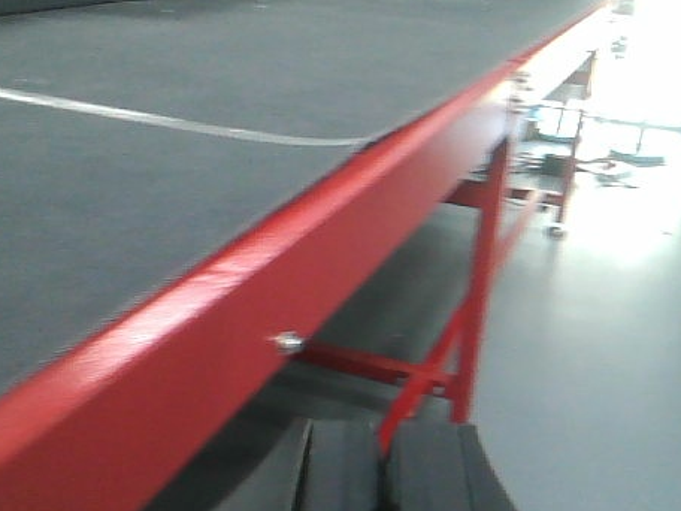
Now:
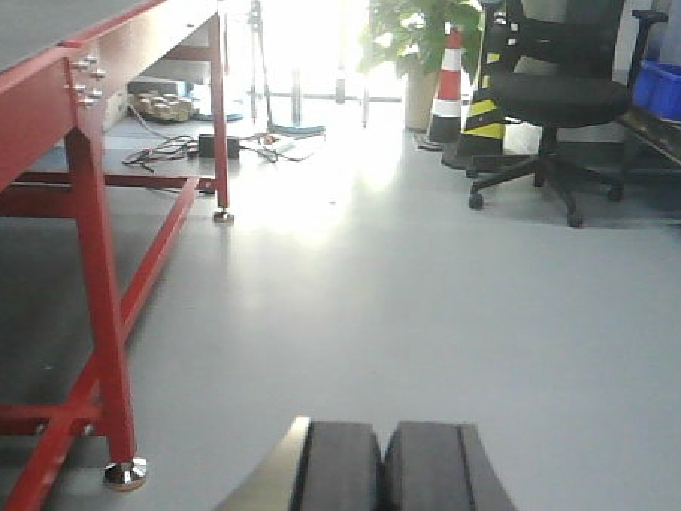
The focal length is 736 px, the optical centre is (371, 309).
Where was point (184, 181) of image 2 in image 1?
[528, 194]
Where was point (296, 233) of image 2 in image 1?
[624, 257]
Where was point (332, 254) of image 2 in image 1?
[660, 283]
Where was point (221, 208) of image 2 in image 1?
[558, 223]
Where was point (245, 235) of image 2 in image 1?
[574, 251]
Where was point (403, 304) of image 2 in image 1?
out of view
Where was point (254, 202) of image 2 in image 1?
[588, 222]
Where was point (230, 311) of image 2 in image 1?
[551, 318]
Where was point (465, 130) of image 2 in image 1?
out of view
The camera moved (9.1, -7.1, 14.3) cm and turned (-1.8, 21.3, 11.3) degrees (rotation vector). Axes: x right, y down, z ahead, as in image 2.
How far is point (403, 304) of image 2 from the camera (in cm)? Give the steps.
Same point in image 1: out of view, so can't triangulate
Depth by eye ≈ 209.6 cm
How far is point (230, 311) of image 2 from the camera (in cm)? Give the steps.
Same point in image 1: (551, 318)
Lens distortion: small
Without the rotation = (551, 318) rotated by (1.8, -21.3, -11.3) degrees = (271, 287)
Shift in x = 271 − 230 = 41 px
Pixels from centre = 271 − 371 = -100 px
Depth = (focal length × move right − pixels from centre × move ahead) ÷ shift = (736 × 9.1 − (-100) × 14.3) ÷ 41 = (6697.6 − (-1430)) ÷ 41 = 8127.6 ÷ 41 = 198.2 cm
